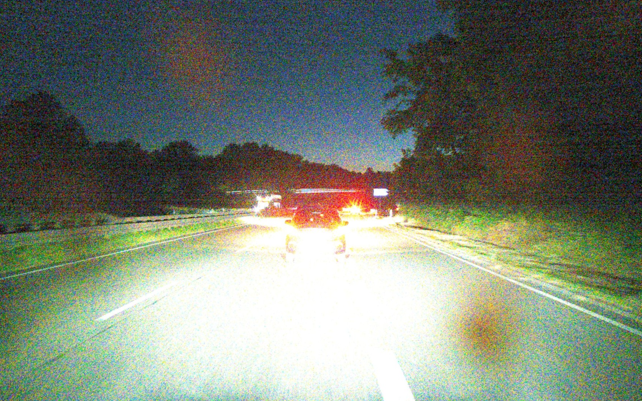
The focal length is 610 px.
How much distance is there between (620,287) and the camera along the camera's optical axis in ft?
37.5

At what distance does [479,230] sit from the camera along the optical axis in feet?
92.8

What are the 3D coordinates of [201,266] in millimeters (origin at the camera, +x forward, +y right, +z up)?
(15431, -3002, -1585)

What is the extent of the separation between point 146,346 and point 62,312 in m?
2.70

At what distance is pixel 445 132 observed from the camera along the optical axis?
122 ft

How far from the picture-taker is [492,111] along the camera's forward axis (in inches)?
1029

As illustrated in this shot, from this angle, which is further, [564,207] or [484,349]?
[564,207]

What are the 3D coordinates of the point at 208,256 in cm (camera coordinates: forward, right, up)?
(1872, -342, -162)

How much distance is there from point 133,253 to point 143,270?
5.07 m

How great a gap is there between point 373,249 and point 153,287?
12.0 m

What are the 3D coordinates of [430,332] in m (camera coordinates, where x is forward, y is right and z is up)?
(7.67, 1.37, -1.58)

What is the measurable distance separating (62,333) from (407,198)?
56.0 meters

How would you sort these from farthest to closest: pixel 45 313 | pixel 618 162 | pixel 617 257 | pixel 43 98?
1. pixel 43 98
2. pixel 618 162
3. pixel 617 257
4. pixel 45 313

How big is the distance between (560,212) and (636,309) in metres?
13.5

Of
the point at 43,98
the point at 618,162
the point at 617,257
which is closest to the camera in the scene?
the point at 617,257

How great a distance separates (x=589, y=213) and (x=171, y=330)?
588 inches

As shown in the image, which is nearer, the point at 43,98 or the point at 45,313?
the point at 45,313

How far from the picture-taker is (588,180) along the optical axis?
2146 cm

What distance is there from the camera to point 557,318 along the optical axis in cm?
870

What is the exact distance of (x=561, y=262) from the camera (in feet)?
54.8

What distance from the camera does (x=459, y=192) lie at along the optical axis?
33749mm

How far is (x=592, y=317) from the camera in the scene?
863 centimetres

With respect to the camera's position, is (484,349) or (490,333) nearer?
(484,349)
